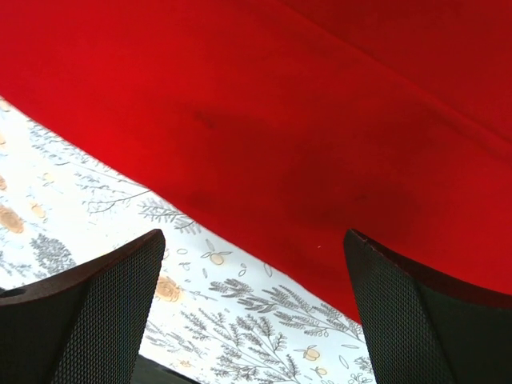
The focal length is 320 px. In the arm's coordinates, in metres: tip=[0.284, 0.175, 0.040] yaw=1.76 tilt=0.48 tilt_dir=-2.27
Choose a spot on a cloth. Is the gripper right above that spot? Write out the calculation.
Cloth: pixel (298, 122)
Spot straight below the gripper: (268, 210)
Offset right in the image ≈ 0.014 m
Offset up in the image ≈ 0.049 m
Image right, in the arm's axes = (cos(yaw), sin(yaw)) = (cos(1.76), sin(1.76)) = (-0.188, 0.982)
Image up, in the arm's axes = (-sin(yaw), cos(yaw)) = (-0.982, -0.188)
Move = offset right × image right + offset up × image up = 0.014 × (-0.188, 0.982) + 0.049 × (-0.982, -0.188) = (-0.051, 0.005) m
New position = tip + move = (0.284, 0.175) + (-0.051, 0.005) = (0.233, 0.180) m
Distance to move = √((-0.051)² + 0.005²) = 0.051 m
Lined up (within 0.02 m)? 0.051 ≥ 0.02, so no
